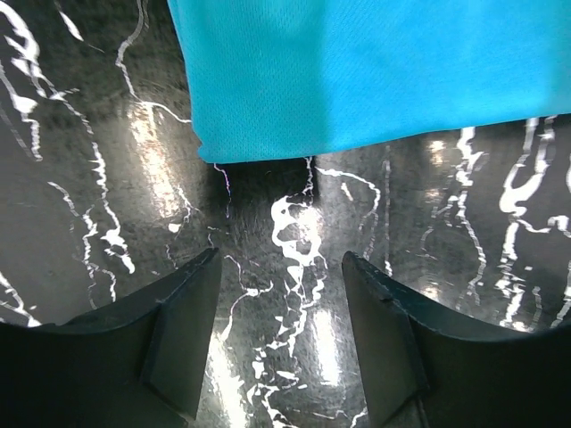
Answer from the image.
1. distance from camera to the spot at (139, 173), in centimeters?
In camera coordinates, the spot at (139, 173) has a depth of 16.5 centimeters.
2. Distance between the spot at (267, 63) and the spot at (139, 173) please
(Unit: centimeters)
distance from the spot at (267, 63) to the spot at (139, 173) is roughly 7.9 centimeters
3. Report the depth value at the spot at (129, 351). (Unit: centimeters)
The distance from the camera to the spot at (129, 351) is 6.5 centimeters.
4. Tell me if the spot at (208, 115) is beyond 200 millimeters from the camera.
No
